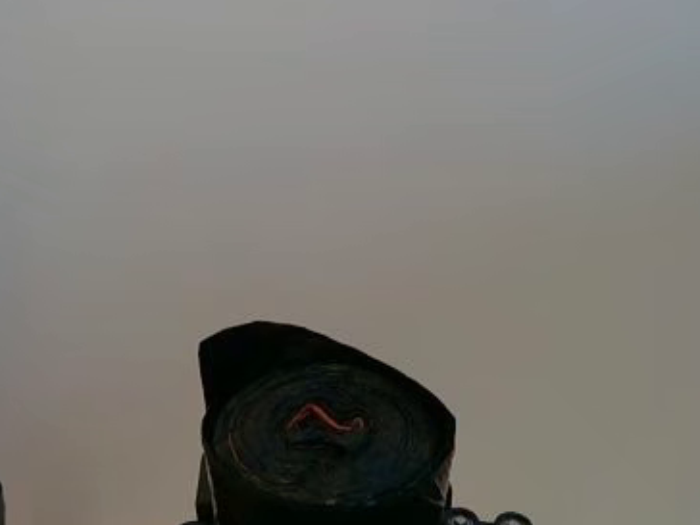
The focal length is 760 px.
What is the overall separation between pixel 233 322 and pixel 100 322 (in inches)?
3.33

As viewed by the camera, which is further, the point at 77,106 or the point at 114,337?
the point at 114,337

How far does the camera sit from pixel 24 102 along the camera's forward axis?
0.434m

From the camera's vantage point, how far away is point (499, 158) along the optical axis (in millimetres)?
423

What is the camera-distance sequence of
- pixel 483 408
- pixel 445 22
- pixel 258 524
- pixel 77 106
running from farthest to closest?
pixel 483 408 > pixel 77 106 > pixel 445 22 > pixel 258 524

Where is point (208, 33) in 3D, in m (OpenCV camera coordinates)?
(-0.079, -0.128, 0.416)

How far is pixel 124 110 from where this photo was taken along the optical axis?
430 millimetres

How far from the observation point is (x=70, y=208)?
1.471ft

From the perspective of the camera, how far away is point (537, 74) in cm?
41.0

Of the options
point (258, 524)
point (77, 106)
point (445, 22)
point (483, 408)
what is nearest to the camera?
point (258, 524)

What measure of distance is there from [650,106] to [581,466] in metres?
0.215

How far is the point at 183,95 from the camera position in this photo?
0.426m

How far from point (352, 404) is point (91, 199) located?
349 millimetres

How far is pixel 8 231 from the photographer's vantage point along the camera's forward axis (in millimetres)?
455

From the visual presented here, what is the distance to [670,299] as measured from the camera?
17.17 inches

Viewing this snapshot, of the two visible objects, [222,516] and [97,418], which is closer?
[222,516]

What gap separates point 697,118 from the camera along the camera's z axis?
0.410 metres

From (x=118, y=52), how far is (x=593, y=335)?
317 millimetres

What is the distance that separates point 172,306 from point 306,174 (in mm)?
118

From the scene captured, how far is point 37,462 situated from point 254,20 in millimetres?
322

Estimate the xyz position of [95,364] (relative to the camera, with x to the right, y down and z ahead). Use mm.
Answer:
(-162, 65, 474)

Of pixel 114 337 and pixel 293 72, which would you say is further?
pixel 114 337

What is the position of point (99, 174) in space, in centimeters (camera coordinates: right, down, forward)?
(-15.0, -5.3, 44.2)
